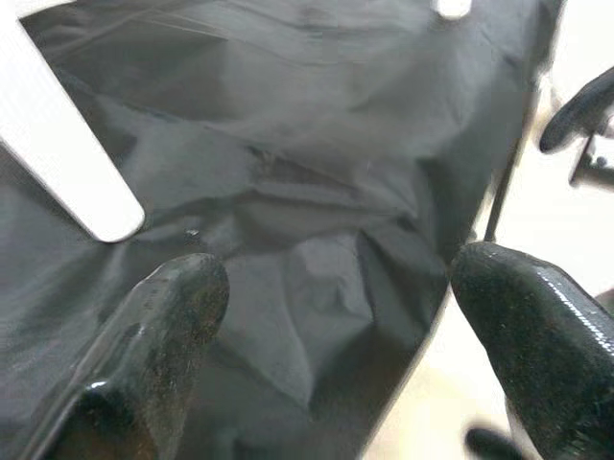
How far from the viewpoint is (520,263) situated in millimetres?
78

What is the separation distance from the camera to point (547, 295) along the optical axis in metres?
0.069

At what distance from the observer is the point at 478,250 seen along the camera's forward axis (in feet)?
0.308

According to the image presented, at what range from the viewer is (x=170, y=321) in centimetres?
7.1

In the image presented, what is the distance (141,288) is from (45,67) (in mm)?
116

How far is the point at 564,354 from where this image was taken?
0.063m

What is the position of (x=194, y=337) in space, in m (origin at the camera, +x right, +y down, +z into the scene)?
(-0.024, 0.023, 0.081)

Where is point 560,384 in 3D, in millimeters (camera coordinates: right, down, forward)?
(41, 26, 64)

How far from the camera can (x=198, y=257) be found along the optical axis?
9.0 centimetres

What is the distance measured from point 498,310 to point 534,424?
0.022 m

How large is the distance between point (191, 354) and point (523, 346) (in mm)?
65

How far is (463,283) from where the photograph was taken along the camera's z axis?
0.100m

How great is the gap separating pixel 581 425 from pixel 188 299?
7.2 centimetres

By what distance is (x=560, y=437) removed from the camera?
0.216 ft

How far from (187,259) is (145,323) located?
2.3 centimetres

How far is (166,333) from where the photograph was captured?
0.230ft

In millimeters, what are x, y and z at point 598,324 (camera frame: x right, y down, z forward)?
(45, 15, 61)
